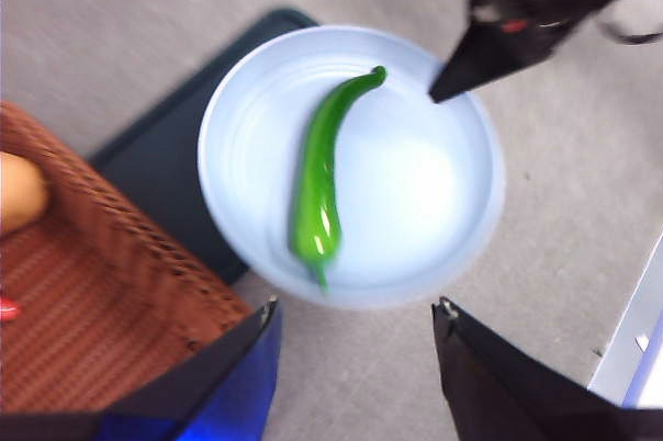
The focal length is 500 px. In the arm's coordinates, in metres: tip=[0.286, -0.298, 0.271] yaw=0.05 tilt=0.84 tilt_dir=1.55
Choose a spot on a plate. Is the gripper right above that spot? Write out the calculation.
Plate: pixel (439, 181)
Going straight down, the gripper lands at: (334, 417)
Gap right in the picture ≈ 0.070 m
Gap up in the picture ≈ 0.148 m
Picture right, in the arm's axes = (cos(yaw), sin(yaw)) = (cos(0.05), sin(0.05)) = (0.999, 0.050)
Picture up, in the arm's axes = (-sin(yaw), cos(yaw)) = (-0.050, 0.999)
Move = gap right × picture right + gap up × picture up = 0.070 × (0.999, 0.050) + 0.148 × (-0.050, 0.999) = (0.063, 0.151) m
Target = tip + move = (0.286, -0.298) + (0.063, 0.151) = (0.349, -0.147) m
Distance to move = √(0.063² + 0.151²) = 0.164 m
Lined up (within 0.02 m)? 0.164 ≥ 0.02, so no
